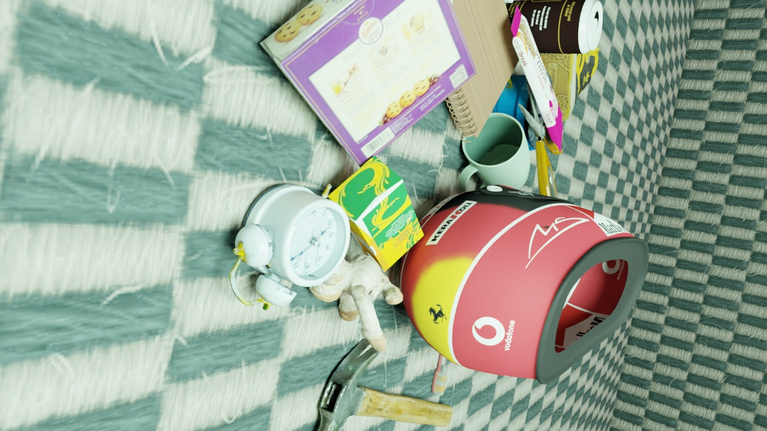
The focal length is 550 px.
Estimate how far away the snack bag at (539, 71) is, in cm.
74.6
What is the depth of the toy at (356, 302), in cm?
53.1
